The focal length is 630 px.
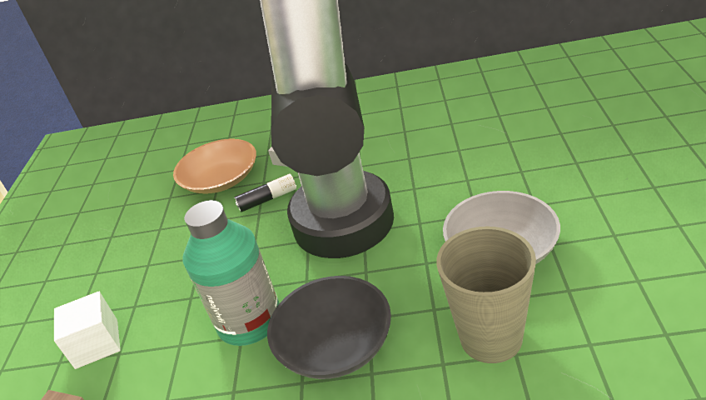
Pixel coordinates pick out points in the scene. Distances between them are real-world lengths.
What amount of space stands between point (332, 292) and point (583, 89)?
0.411 metres

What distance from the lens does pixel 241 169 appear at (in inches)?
29.05

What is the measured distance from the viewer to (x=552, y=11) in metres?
0.938

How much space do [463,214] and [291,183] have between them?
196 millimetres

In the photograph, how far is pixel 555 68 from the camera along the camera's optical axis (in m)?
0.793

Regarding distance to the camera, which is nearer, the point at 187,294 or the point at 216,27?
the point at 187,294

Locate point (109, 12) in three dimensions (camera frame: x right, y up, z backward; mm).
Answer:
(-354, 273, -922)

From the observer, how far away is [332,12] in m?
0.483

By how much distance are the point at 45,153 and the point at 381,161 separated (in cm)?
47.8

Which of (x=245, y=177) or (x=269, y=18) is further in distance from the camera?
(x=245, y=177)

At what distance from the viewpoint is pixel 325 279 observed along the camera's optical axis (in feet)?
1.758

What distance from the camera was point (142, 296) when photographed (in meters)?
0.606

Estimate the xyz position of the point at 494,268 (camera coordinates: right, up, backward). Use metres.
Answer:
(0.108, -0.052, -0.483)

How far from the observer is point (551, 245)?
0.524 metres

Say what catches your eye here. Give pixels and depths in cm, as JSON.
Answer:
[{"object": "battery", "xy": [265, 192], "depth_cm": 67.5}, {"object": "bowl", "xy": [215, 166], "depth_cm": 75.4}, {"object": "cup", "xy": [487, 271], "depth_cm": 48.6}]

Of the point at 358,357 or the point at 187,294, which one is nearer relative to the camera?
the point at 358,357

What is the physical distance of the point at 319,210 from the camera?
588 mm

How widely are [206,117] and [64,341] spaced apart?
0.407m
